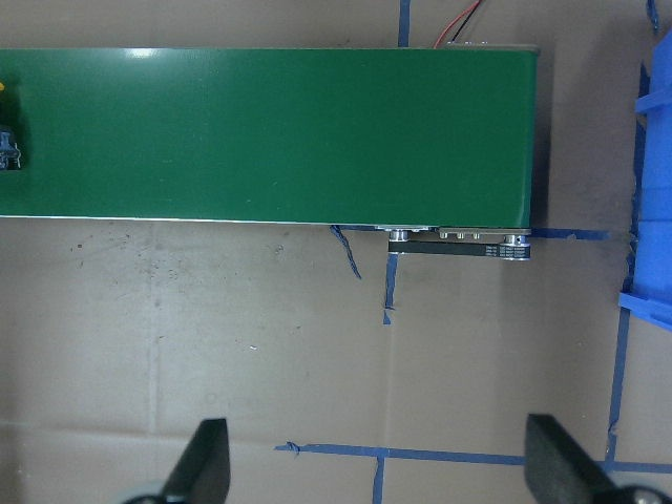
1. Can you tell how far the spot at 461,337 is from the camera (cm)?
50.4 cm
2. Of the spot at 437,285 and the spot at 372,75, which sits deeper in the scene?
the spot at 437,285
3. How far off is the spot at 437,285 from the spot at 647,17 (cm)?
33.1 cm
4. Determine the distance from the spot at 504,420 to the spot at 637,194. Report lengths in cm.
26.5 cm
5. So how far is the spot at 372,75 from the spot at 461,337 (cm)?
27.3 cm
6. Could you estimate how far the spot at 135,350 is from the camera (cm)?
52.3 cm
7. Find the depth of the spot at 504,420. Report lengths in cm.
50.9 cm
